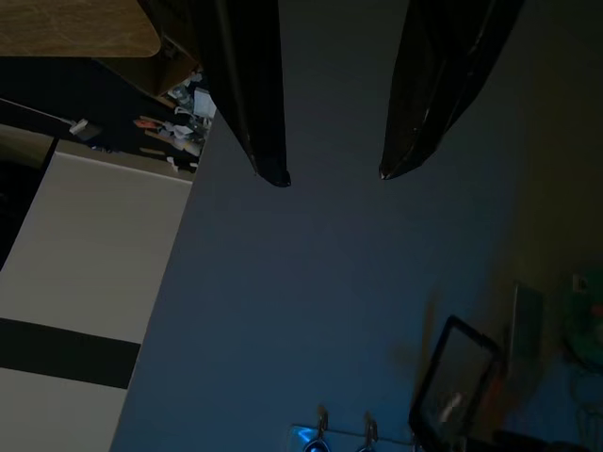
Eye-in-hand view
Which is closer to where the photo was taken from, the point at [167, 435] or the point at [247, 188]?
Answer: Of the point at [167, 435] and the point at [247, 188], the shallower in depth is the point at [167, 435].
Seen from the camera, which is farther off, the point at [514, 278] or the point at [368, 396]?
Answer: Comparing how far the point at [514, 278] and the point at [368, 396] are from the camera, the farther is the point at [514, 278].
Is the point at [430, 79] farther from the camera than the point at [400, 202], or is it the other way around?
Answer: Between the point at [430, 79] and the point at [400, 202], the one lying at greater depth is the point at [400, 202].
